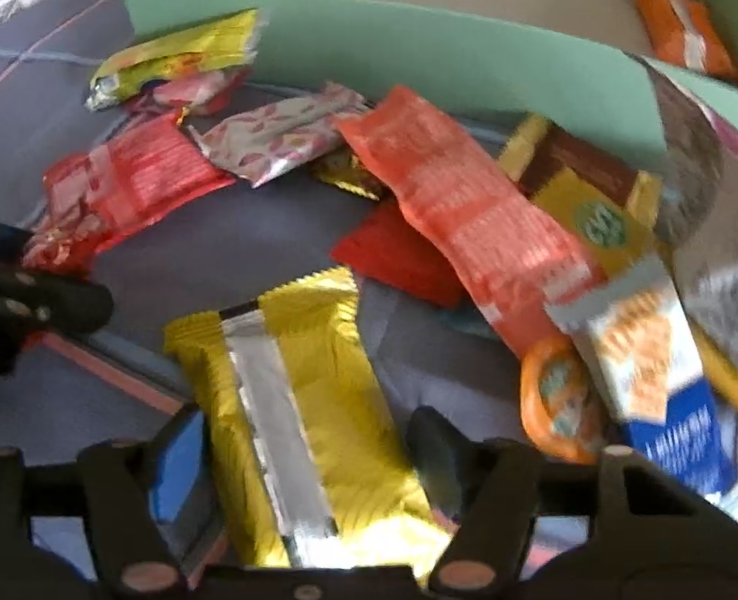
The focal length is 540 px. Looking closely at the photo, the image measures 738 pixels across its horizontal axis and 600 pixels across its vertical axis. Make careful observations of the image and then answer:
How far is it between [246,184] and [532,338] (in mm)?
153

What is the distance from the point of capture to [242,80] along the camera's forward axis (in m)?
0.29

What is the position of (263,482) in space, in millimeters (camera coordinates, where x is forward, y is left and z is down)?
(125, 25, 45)

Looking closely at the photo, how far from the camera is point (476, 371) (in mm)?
199

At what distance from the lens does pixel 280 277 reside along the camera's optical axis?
0.22 meters

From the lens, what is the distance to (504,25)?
240 millimetres

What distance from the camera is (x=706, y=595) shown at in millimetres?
48

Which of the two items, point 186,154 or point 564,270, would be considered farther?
point 186,154

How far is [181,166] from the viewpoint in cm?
24.0

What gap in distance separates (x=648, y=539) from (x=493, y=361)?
142mm

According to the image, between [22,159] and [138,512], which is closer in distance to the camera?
[138,512]

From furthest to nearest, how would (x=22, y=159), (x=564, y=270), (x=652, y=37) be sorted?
(x=652, y=37)
(x=22, y=159)
(x=564, y=270)

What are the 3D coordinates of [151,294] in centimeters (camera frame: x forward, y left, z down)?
(21.7, 9.3, -0.2)

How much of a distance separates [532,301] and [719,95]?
0.17m

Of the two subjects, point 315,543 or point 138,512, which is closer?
point 138,512

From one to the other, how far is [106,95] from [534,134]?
0.823 feet

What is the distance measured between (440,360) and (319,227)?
82mm

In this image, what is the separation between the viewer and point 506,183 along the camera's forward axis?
8.34 inches

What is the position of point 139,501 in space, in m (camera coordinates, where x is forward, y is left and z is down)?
(0.069, 0.032, 0.030)

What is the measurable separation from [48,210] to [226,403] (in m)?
0.17

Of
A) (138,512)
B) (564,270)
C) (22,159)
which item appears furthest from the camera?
(22,159)

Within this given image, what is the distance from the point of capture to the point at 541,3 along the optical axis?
35.7 centimetres

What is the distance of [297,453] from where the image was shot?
13.0 centimetres
